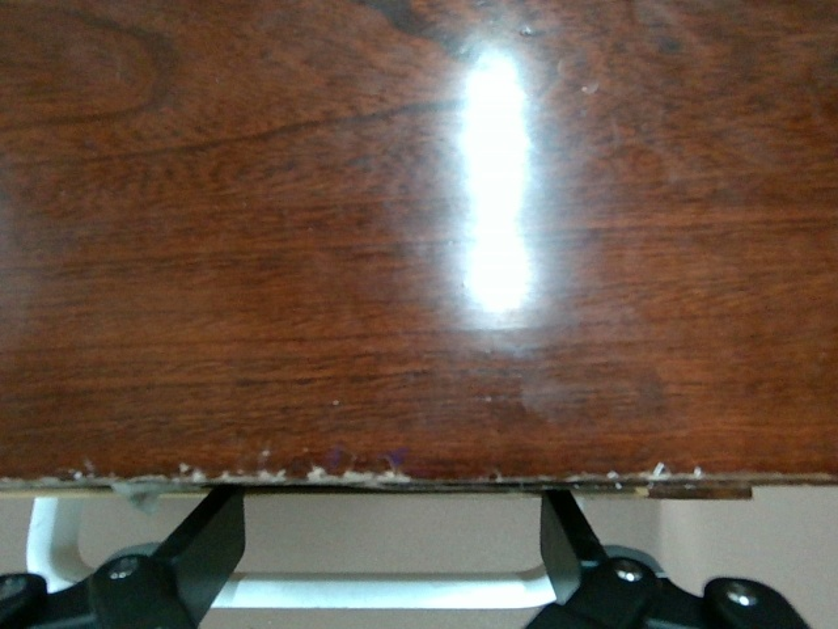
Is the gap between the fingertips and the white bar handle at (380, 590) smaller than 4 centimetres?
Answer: yes
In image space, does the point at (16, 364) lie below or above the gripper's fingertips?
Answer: above
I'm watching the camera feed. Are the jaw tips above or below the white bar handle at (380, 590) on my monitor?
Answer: above
